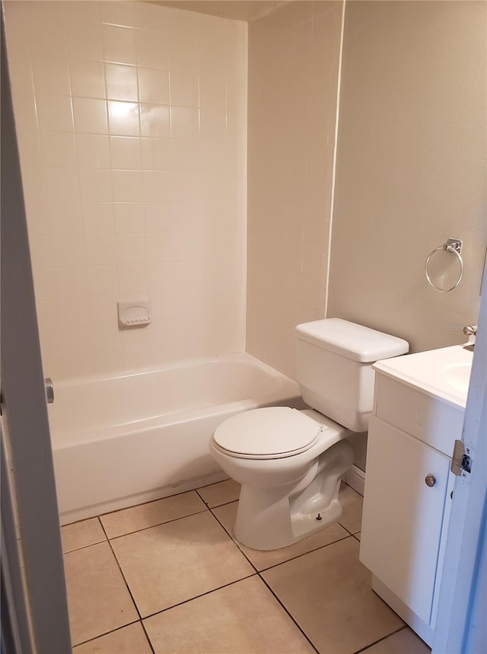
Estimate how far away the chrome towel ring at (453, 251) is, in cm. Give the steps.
Edges: (448, 238), (448, 292)
Actual size: about 17.5 cm
Size in pixels = 292 - 238 = 54 px
Focal length: about 490 px
Depth = focal length * actual size / size in pixels = 490 * 17.5 / 54 = 158.8 cm
